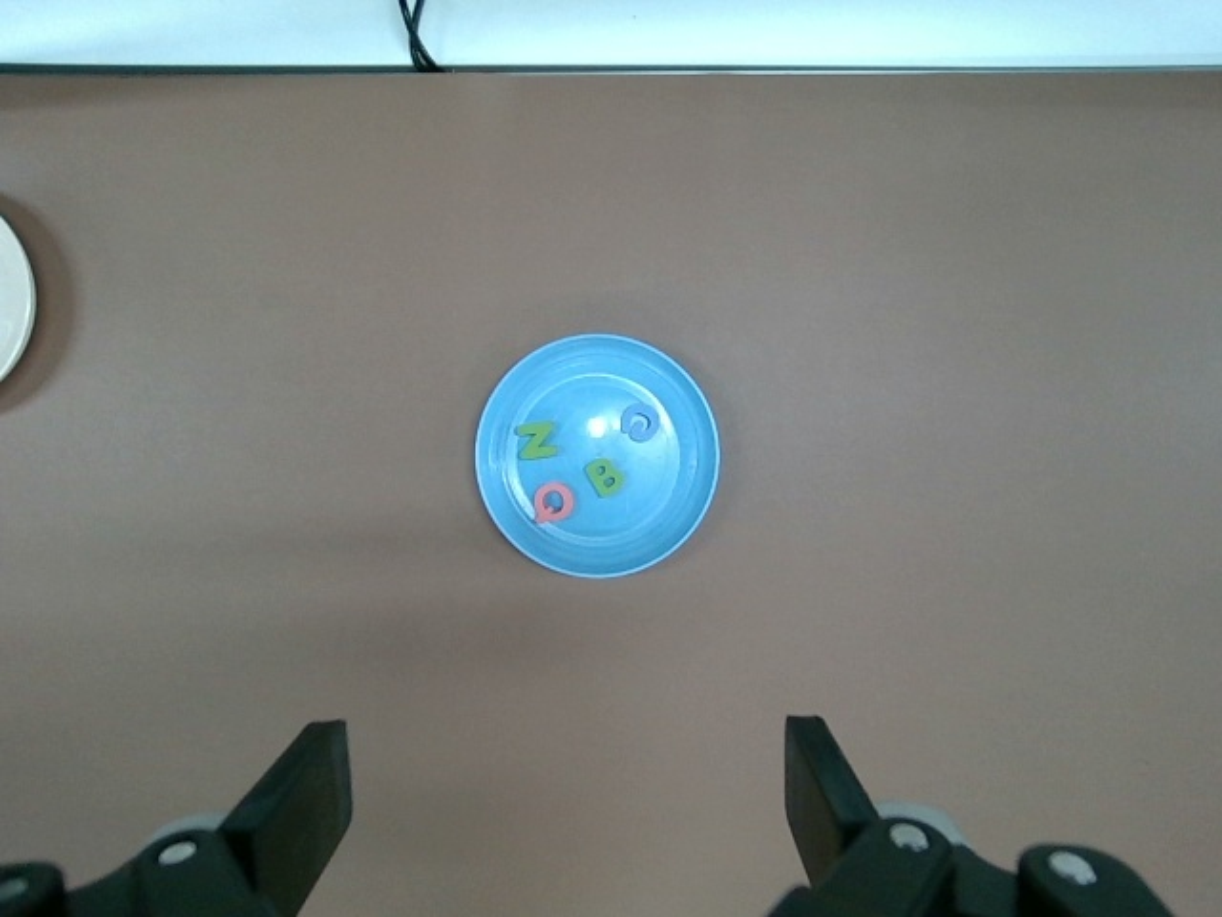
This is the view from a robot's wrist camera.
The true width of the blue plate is 7.9 inches.
